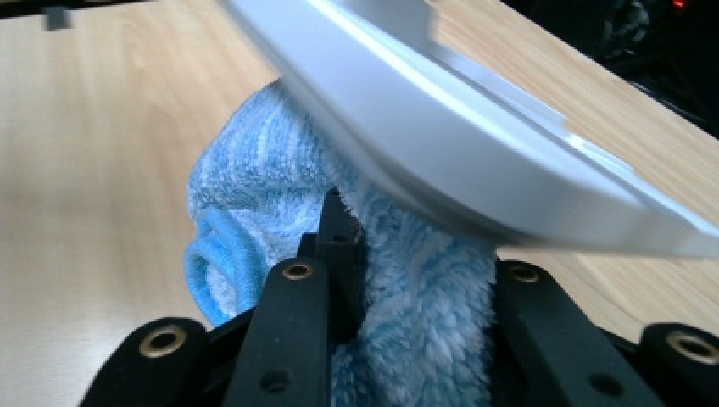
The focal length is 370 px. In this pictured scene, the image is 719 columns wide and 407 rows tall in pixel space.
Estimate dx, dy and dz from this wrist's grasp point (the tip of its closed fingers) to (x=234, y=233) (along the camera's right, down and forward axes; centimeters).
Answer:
(-4.8, 0.3, 0.5)

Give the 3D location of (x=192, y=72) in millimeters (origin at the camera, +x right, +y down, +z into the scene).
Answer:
(-156, -124, 345)

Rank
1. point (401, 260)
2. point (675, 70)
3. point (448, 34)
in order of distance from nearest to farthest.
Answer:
1. point (401, 260)
2. point (448, 34)
3. point (675, 70)

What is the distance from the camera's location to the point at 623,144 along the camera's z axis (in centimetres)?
33.3

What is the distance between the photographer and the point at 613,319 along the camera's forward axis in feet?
0.739

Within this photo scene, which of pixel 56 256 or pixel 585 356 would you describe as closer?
pixel 585 356

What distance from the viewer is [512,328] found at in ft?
0.203

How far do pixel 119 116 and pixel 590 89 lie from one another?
453 mm

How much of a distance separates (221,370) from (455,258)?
0.047m

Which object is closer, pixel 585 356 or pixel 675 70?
pixel 585 356

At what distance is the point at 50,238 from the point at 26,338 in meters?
0.063

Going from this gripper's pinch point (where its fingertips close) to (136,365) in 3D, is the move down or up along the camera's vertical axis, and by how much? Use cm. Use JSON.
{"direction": "down", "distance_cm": 1.7}

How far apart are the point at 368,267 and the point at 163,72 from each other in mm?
346

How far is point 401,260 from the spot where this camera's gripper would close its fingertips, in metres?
0.035

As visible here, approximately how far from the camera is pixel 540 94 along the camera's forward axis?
37.3 centimetres

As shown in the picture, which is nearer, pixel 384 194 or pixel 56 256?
pixel 384 194

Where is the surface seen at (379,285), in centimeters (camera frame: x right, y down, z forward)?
(0.4, 1.8, 7.9)

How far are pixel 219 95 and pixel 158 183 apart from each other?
10.7cm

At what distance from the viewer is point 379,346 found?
0.074 metres

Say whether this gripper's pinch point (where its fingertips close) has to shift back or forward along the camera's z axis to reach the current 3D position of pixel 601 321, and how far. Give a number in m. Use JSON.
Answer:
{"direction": "forward", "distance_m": 0.112}

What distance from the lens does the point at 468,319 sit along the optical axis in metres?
0.066

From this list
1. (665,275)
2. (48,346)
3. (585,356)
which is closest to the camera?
(585,356)

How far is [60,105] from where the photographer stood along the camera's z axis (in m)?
0.301

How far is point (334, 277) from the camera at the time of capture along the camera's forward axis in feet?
0.256

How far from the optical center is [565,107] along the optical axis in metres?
0.361

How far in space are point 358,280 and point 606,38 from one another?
1814 mm

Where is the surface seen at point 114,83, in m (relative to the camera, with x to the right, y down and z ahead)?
(-0.217, -0.106, 0.324)
